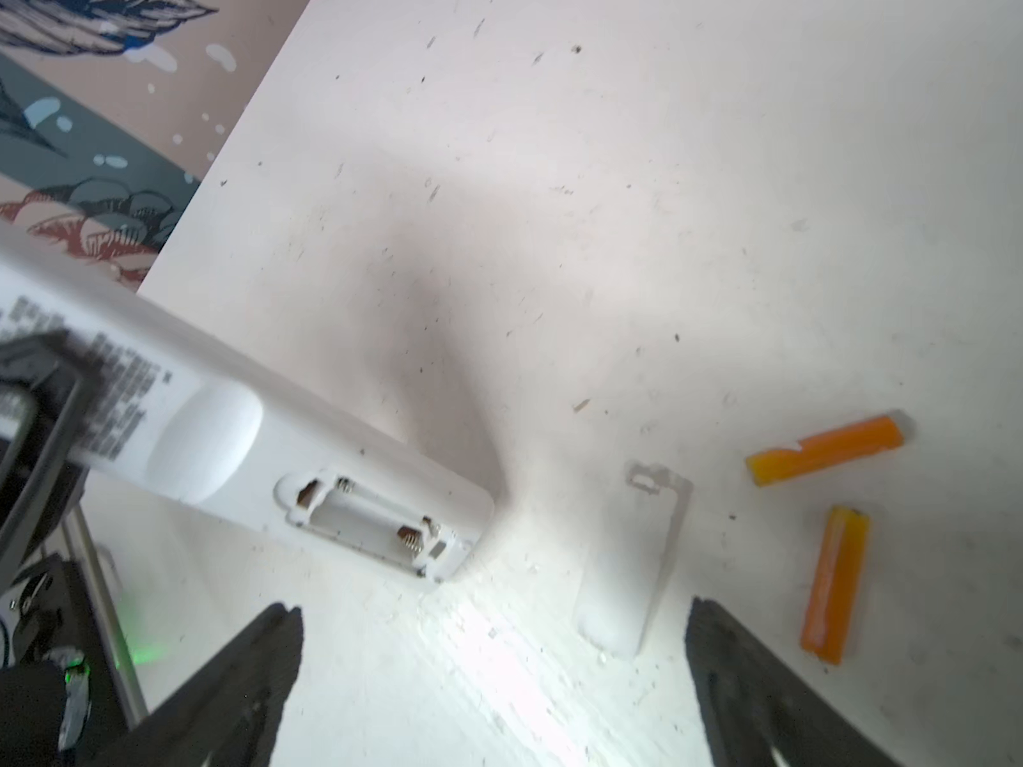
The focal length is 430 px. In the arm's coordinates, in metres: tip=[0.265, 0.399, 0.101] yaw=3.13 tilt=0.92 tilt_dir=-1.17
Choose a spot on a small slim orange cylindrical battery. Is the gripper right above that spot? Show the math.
Small slim orange cylindrical battery: at (834, 589)
Going straight down, the gripper lands at: (592, 589)
Offset right in the picture ≈ 0.076 m
Offset up in the picture ≈ 0.002 m
Picture right, in the arm's axes = (cos(yaw), sin(yaw)) = (cos(3.13), sin(3.13)) = (-1.000, 0.012)
Picture up, in the arm's axes = (-sin(yaw), cos(yaw)) = (-0.012, -1.000)
Move = offset right * picture right + offset up * picture up = 0.076 * (-1.000, 0.012) + 0.002 * (-0.012, -1.000) = (-0.076, -0.001) m
New position = tip + move = (0.265, 0.399) + (-0.076, -0.001) = (0.189, 0.398) m
Length of the move = sqrt((-0.076)^2 + (-0.001)^2) = 0.076 m
Lined up (within 0.02 m)? 0.076 >= 0.02, so no
